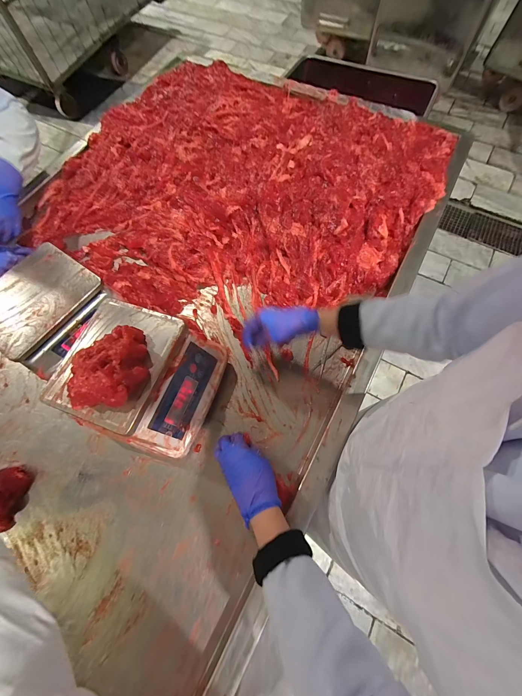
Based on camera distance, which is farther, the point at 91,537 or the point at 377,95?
the point at 377,95

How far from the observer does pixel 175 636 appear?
16.66 inches

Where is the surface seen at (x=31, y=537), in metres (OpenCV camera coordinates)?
(-0.417, 0.343, 0.502)

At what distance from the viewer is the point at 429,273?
1603 millimetres

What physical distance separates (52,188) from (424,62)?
8.265 feet

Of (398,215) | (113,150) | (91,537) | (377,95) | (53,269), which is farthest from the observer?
(377,95)

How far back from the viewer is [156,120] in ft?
2.720

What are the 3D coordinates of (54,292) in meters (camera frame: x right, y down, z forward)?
(-0.420, -0.114, 0.563)

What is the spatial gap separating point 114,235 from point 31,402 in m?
0.453

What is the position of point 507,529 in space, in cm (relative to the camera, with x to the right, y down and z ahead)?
(13.0, 9.5, 14.5)

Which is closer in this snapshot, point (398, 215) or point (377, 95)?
point (398, 215)

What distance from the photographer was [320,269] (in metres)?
0.642

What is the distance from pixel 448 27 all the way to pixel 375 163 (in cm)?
194.7

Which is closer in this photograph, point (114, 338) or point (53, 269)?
point (114, 338)

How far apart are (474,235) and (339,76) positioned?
1.192 metres

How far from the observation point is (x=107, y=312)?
506 millimetres

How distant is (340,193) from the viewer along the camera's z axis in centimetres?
65.9

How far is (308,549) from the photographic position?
1.236ft

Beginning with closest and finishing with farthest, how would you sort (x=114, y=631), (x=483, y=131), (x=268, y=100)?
(x=114, y=631), (x=268, y=100), (x=483, y=131)

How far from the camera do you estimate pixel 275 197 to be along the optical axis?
2.207 ft

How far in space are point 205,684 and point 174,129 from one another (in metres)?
1.160

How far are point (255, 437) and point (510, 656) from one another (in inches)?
17.14

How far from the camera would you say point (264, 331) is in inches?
19.96
